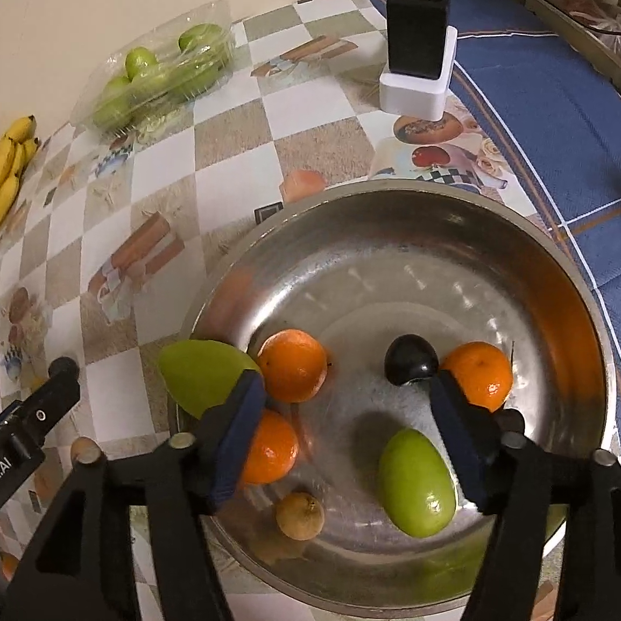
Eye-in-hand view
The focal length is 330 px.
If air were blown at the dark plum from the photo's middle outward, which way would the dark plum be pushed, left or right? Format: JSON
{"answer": "right"}
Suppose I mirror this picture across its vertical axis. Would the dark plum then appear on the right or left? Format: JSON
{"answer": "left"}
